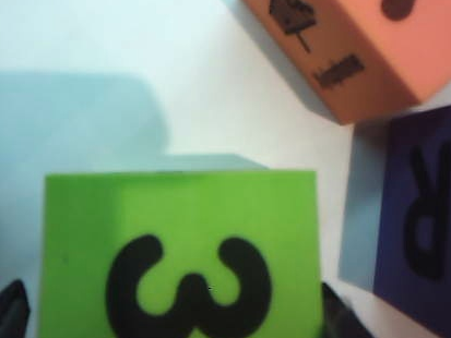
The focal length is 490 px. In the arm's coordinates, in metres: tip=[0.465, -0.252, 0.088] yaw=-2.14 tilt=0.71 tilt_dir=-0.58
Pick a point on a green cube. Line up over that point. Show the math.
Green cube: at (192, 267)
Going straight down, the gripper lands at: (169, 300)
Offset right in the picture ≈ 0.005 m
Offset up in the picture ≈ 0.008 m
Picture right, in the arm's axes = (cos(yaw), sin(yaw)) = (cos(-2.14), sin(-2.14)) = (-0.539, -0.842)
Picture up, in the arm's axes = (-sin(yaw), cos(yaw)) = (0.842, -0.539)
Move = offset right · picture right + offset up · picture up = 0.005 · (-0.539, -0.842) + 0.008 · (0.842, -0.539) = (0.004, -0.009) m
Goal = tip + move = (0.465, -0.252) + (0.004, -0.009) = (0.469, -0.261) m
Length of the move = √(0.004² + (-0.009)²) = 0.010 m
Lined up to begin with (within 0.02 m)? 0.010 < 0.02, so yes
